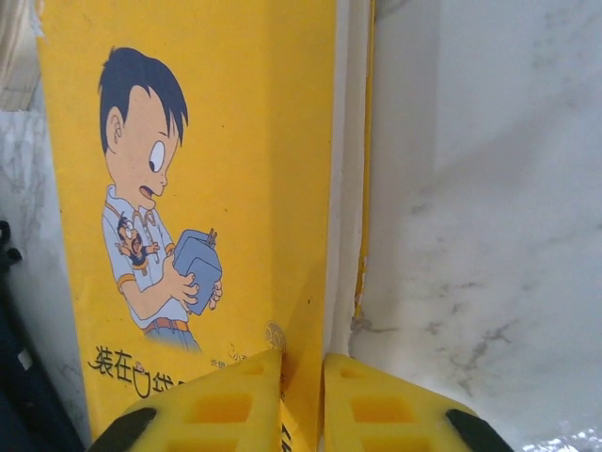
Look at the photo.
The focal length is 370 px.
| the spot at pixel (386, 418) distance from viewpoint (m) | 0.072 |
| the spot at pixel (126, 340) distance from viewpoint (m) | 0.150 |
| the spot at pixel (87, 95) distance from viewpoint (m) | 0.134 |
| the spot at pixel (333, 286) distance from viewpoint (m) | 0.089 |
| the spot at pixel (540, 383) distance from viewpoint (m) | 0.081 |
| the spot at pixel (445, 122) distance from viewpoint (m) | 0.082 |
